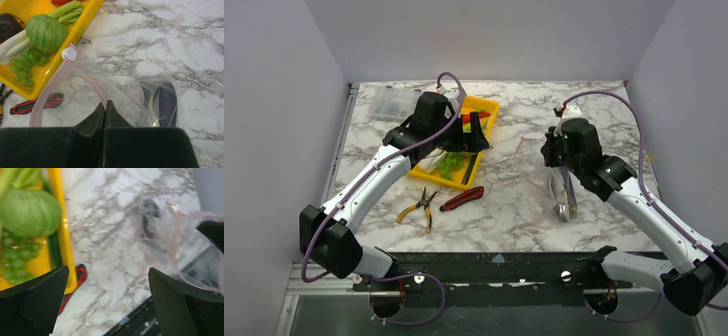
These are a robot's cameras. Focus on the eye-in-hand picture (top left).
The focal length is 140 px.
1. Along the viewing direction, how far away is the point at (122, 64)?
roughly 37.9 cm
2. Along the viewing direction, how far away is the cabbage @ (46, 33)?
roughly 31.6 cm
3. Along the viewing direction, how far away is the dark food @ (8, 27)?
roughly 37.3 cm
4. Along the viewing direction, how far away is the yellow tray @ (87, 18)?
roughly 37.8 cm
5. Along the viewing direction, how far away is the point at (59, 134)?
roughly 3.3 cm
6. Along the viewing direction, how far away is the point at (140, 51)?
roughly 37.7 cm
